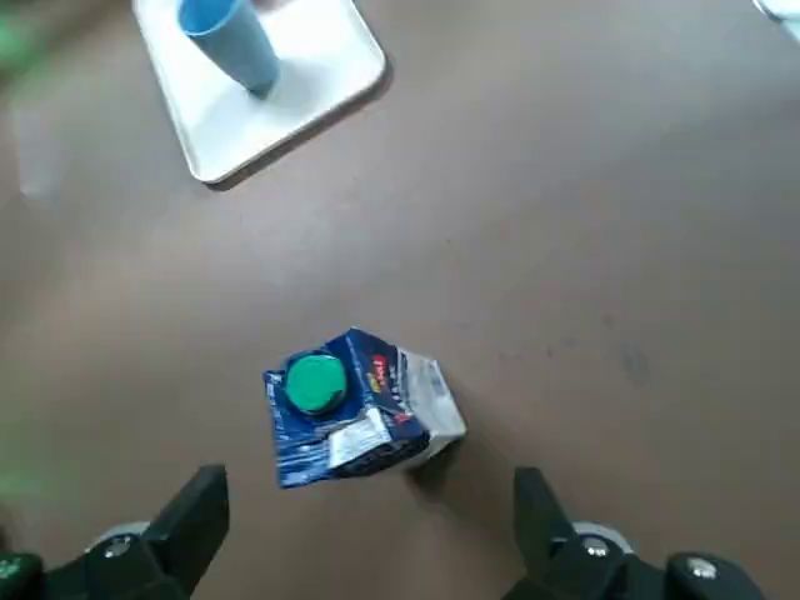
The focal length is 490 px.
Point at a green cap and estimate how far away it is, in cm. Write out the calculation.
Position in the image: (311, 383)
Edge pixels: (315, 354), (315, 415)
Apparent size = 415 - 354 = 61 px
Real size ≈ 3.4 cm
Depth = focal length * real size / apparent size = 490 * 3.4 / 61 = 27.3 cm
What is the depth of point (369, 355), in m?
0.289
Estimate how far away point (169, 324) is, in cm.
54.0
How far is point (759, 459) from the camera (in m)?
0.360
